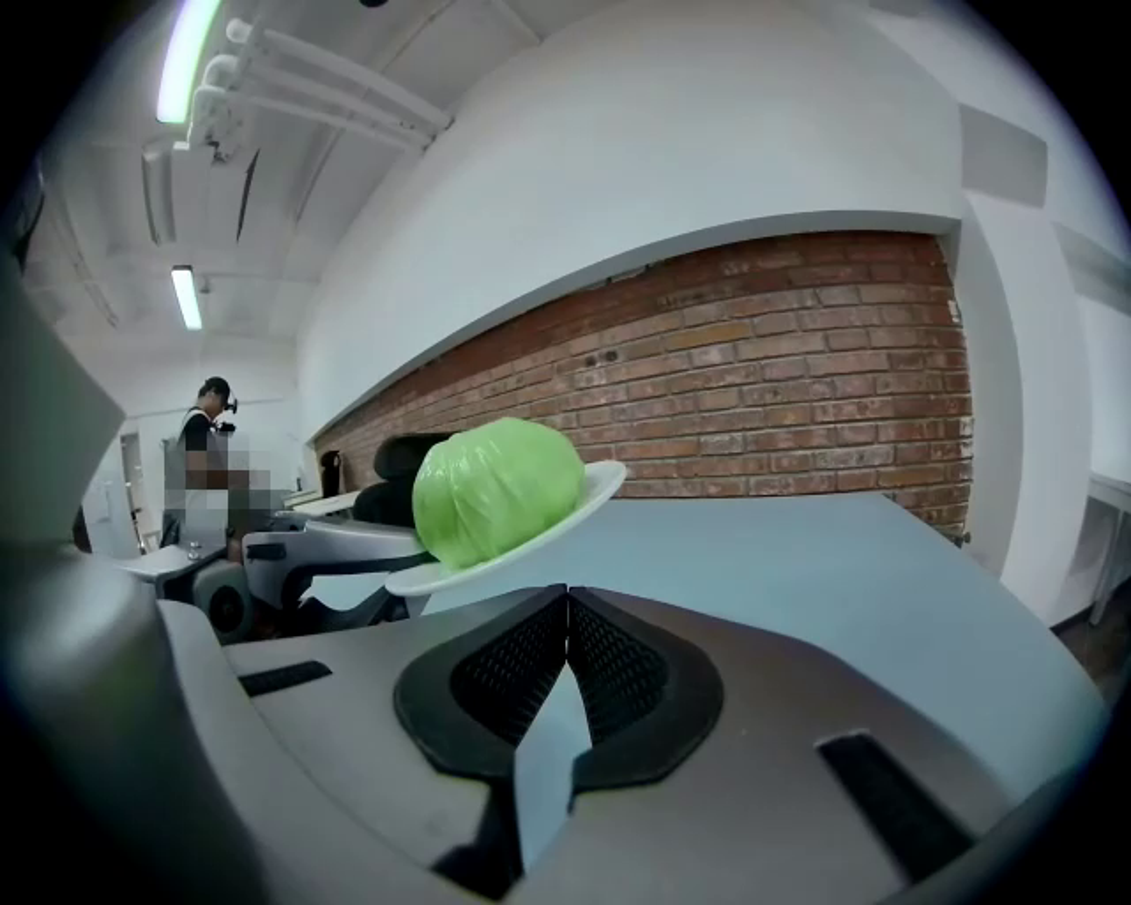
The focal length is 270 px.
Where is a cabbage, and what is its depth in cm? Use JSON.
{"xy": [495, 488], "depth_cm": 10.2}
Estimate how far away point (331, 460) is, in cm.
204.9
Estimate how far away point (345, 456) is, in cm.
214.8
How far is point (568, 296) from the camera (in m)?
0.793
